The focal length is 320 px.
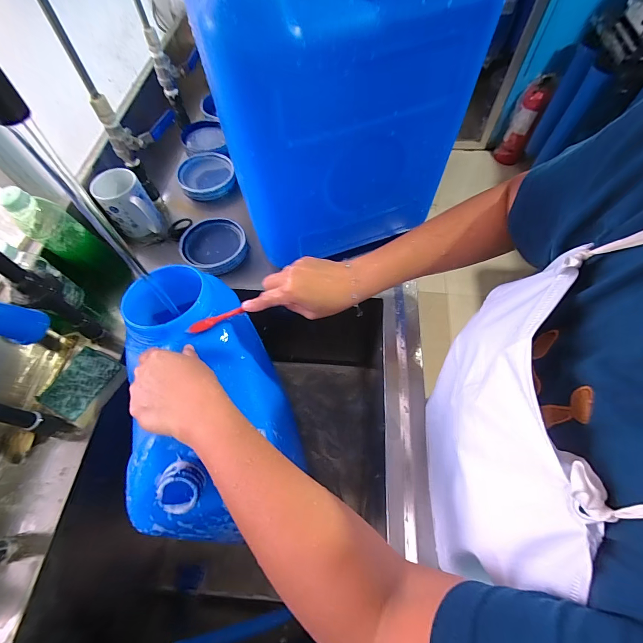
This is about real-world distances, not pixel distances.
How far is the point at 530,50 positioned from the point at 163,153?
2096mm

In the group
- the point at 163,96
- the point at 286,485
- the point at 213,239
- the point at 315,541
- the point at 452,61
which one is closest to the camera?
the point at 315,541

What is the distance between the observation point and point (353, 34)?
312mm

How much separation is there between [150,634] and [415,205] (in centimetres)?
82.5

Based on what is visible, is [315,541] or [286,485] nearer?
[315,541]

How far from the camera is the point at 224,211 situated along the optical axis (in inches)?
27.98

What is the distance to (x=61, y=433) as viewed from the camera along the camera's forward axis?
0.465 meters

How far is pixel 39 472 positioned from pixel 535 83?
2.491 m

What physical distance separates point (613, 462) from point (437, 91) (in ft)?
1.361

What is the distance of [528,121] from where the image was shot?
1.843m

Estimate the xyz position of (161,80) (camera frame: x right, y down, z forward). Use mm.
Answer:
(-343, -517, 692)

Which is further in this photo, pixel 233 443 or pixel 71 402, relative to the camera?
pixel 71 402

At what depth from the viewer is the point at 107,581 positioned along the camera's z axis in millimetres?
510

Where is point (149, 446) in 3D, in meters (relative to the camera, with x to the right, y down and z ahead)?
(-0.167, 0.121, 0.313)

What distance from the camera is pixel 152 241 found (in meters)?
0.639

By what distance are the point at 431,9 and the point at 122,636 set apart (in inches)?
35.51

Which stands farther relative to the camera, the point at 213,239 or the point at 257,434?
the point at 213,239

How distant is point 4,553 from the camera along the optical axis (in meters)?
0.391

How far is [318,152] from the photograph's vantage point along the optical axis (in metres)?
0.390

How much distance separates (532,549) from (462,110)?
0.482 metres

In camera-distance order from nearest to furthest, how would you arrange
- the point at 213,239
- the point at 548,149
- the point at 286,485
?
the point at 286,485
the point at 213,239
the point at 548,149

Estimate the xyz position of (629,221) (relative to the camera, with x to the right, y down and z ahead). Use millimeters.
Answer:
(188, -61, 197)

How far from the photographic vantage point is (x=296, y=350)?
87.9 cm
